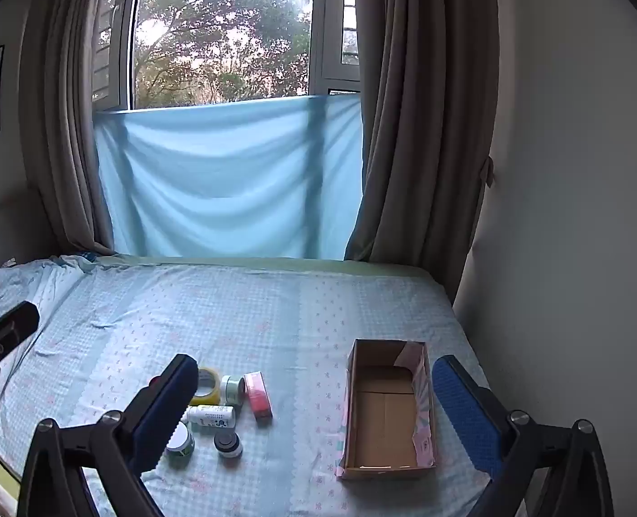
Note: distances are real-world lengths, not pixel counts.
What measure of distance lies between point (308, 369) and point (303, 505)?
345 millimetres

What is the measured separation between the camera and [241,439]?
1.585 feet

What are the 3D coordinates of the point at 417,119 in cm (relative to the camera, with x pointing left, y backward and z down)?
(-32.3, -78.8, -46.2)

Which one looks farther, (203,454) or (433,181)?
(433,181)

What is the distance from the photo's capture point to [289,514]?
34.2cm

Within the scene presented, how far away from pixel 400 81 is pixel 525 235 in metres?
0.612

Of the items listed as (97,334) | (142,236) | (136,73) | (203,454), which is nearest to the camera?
(203,454)

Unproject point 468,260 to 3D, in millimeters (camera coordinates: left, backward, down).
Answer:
(-614, -1018, -1)

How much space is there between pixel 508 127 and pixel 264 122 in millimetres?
914

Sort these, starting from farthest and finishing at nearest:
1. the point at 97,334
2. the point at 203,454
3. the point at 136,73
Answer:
1. the point at 136,73
2. the point at 97,334
3. the point at 203,454

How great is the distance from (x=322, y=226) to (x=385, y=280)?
0.421 m

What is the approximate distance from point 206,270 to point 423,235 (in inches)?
33.20

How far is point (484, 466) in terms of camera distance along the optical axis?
0.057 m

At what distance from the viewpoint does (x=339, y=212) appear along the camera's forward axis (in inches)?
47.70

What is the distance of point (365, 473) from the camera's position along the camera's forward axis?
36.6 cm

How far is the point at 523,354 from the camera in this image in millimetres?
620

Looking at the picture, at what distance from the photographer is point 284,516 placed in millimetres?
337

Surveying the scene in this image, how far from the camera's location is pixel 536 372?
0.544 m

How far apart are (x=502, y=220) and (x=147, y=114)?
1482mm

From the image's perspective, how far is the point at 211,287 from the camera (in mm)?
902

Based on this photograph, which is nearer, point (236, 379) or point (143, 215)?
point (236, 379)

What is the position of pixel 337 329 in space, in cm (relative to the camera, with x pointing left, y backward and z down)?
(-5.5, -77.3, 20.2)
